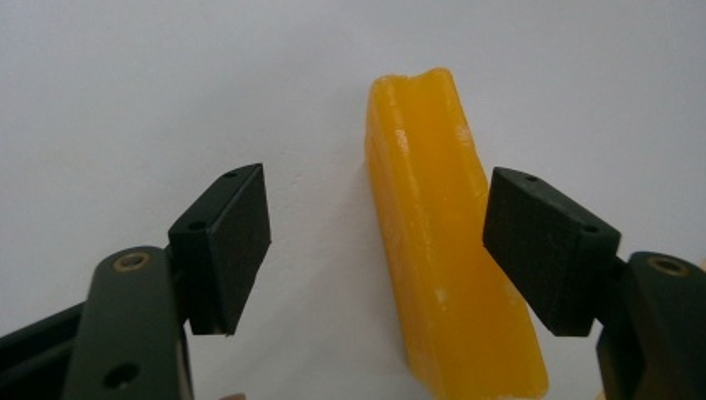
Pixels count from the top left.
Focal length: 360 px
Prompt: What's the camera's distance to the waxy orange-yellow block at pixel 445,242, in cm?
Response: That's 10.9cm.

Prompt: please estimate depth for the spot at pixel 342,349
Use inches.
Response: Roughly 6.2in from the viewpoint.

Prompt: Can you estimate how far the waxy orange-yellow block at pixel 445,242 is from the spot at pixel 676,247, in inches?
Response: Looks like 6.0in.

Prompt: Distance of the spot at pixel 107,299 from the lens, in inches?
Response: I'd say 2.4in.

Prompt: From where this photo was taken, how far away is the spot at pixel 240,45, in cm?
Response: Approximately 20.8cm.

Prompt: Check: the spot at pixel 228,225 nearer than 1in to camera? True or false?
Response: False

